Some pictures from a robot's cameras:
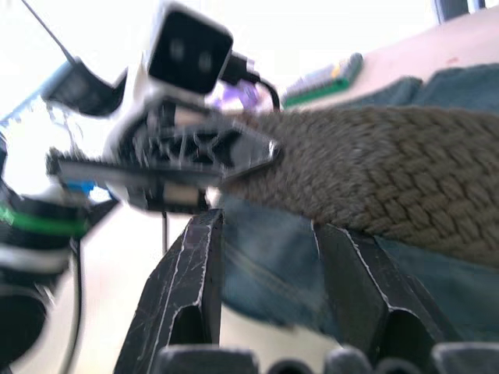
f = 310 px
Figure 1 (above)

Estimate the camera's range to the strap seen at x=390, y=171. About 7.6 centimeters.
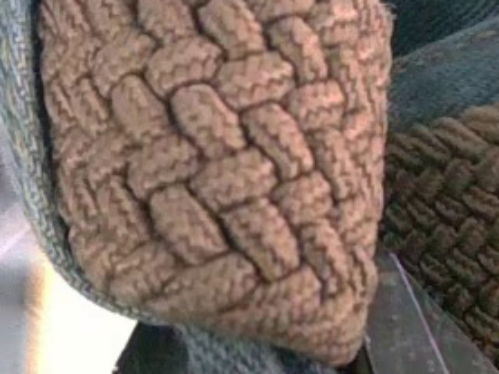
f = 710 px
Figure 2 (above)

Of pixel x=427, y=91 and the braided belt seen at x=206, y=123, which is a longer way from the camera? My answer is pixel x=427, y=91.
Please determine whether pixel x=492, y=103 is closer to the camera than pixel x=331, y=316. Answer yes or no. No.
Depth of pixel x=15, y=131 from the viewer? Approximately 6.5 centimeters.
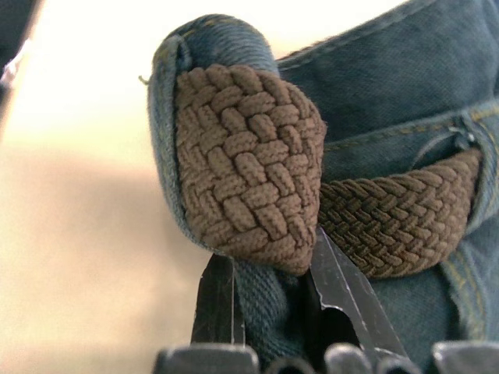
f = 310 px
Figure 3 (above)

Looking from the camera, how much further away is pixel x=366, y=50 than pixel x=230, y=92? 4.1 centimeters, approximately.
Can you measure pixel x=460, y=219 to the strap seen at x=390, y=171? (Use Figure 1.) My estimate is 1.9 centimeters.
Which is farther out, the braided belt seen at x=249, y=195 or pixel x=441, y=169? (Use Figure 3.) Farther: pixel x=441, y=169
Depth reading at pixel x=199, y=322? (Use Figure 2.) 6.0 centimeters from the camera.
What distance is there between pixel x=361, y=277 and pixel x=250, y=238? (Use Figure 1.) 26.7 centimeters or so.
